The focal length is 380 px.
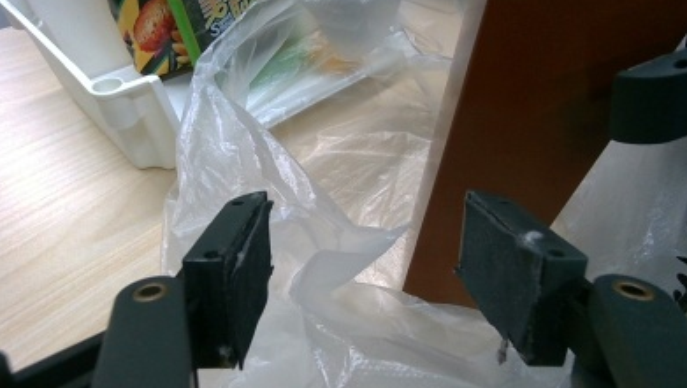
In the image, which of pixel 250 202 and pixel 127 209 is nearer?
pixel 250 202

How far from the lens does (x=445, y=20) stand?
294 millimetres

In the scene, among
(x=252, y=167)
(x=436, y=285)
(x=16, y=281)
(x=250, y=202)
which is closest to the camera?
(x=250, y=202)

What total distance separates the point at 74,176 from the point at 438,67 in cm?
27.7

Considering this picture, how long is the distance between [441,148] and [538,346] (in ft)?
0.221

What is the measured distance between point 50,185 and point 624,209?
343 millimetres

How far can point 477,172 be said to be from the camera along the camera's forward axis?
122 millimetres

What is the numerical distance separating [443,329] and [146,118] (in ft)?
0.674

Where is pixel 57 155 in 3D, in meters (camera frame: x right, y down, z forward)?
(-0.217, -0.029, 0.282)

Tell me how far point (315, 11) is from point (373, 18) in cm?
3.7

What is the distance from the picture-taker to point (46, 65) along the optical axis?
0.366m

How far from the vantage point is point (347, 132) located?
1.024ft

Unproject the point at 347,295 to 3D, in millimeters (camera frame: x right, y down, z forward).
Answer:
(2, 49, 184)

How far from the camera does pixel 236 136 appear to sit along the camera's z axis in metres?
0.155

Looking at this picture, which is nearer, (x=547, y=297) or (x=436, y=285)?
(x=547, y=297)

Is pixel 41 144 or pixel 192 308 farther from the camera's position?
pixel 41 144

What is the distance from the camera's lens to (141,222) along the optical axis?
0.805 feet

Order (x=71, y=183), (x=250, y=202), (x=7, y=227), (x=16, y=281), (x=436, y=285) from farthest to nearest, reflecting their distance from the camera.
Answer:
(x=71, y=183) → (x=7, y=227) → (x=16, y=281) → (x=436, y=285) → (x=250, y=202)

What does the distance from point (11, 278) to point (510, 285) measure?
26.4cm

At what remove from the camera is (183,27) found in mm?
291

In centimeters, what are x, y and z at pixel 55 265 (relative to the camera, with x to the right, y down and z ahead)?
(-17.0, 4.3, 22.1)

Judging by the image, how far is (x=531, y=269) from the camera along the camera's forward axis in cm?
7.2

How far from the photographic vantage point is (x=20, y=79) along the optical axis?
34.7 cm
